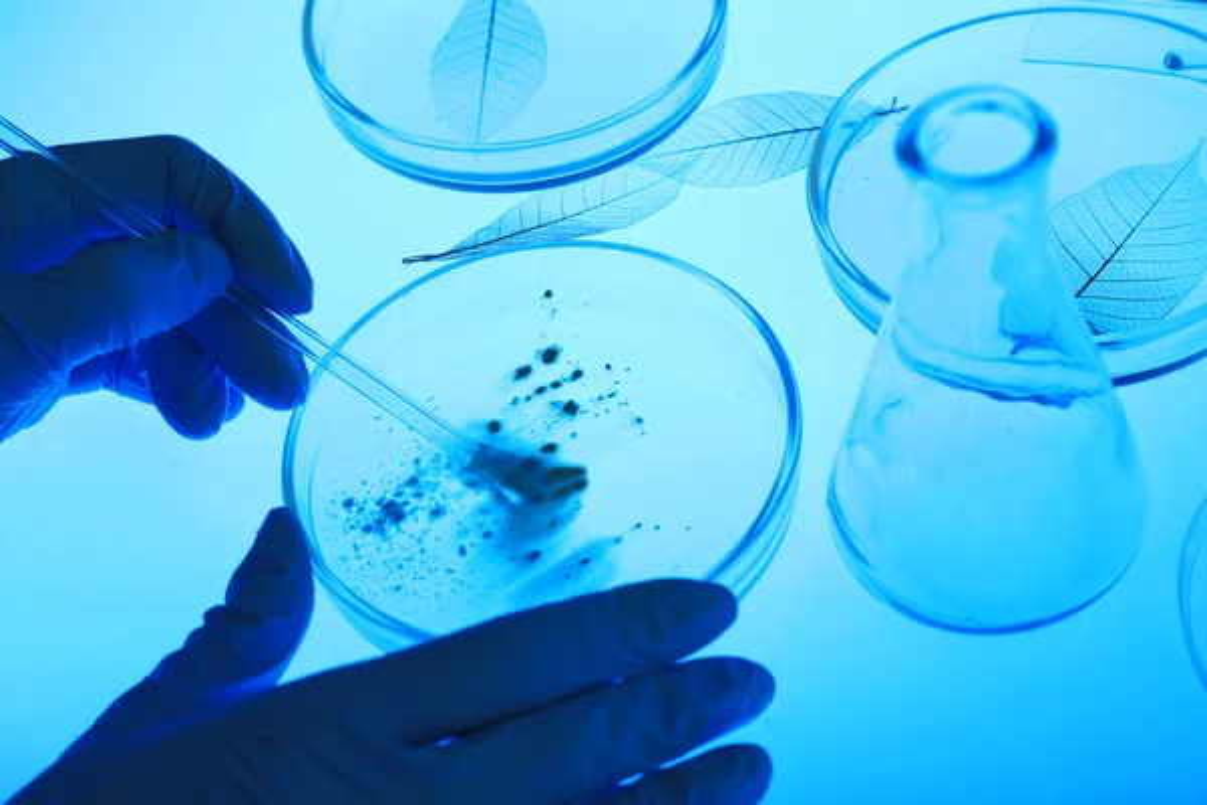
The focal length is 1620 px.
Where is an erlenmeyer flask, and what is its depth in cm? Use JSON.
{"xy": [986, 397], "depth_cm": 24.9}
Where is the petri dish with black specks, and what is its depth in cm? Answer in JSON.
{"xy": [598, 409], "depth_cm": 31.0}
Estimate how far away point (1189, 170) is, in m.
0.302
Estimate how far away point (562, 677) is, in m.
0.248
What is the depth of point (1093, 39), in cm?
32.1
